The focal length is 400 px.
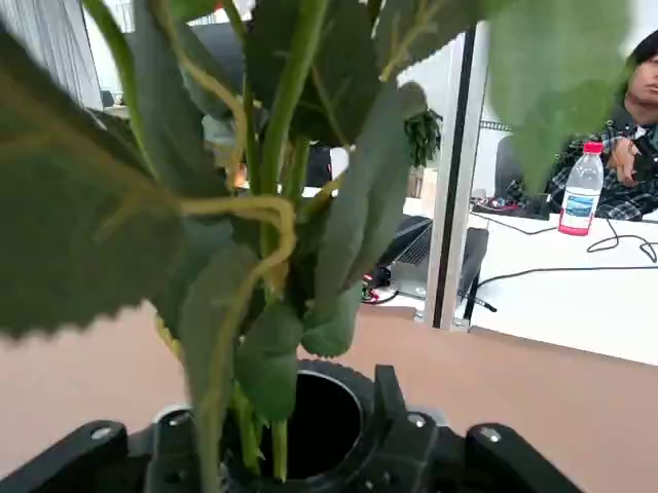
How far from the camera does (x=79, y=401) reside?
17.18 inches

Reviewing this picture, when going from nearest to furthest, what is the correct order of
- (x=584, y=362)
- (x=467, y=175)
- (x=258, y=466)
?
(x=258, y=466), (x=467, y=175), (x=584, y=362)

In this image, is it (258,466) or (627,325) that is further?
(627,325)

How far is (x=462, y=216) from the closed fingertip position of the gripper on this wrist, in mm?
381

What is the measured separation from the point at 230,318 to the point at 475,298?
2.067ft

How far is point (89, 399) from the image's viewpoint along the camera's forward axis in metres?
0.440

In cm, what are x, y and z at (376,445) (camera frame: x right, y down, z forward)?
(1.4, 5.9, 12.0)

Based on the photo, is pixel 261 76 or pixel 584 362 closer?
pixel 261 76

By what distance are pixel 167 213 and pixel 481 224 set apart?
100.7cm

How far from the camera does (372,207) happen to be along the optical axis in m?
0.099

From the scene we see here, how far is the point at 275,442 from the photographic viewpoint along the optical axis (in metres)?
0.135

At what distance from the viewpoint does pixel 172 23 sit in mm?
83

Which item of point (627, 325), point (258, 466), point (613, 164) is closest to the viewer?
point (258, 466)

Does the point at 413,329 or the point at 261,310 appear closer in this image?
the point at 261,310

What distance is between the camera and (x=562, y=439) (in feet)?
1.271

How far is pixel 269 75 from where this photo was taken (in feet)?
0.287

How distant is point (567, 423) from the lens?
405mm

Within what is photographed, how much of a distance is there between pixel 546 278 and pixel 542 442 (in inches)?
16.17

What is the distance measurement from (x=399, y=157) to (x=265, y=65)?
0.121 feet

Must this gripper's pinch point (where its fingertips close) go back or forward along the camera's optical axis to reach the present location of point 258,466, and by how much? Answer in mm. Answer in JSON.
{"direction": "back", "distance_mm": 25}

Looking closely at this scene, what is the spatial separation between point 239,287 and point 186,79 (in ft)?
0.168

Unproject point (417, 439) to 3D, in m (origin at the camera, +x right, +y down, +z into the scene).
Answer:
(0.021, 0.046, 0.097)

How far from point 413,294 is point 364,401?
53.4 centimetres

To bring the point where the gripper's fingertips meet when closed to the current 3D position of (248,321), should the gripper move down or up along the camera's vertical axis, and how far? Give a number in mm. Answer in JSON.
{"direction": "up", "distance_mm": 32}

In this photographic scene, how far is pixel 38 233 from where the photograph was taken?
61 millimetres

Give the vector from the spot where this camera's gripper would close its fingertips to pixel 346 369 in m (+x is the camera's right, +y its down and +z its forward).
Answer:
(0.015, -0.002, 0.008)

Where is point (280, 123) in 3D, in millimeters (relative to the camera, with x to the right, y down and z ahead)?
(-12, -29, 91)
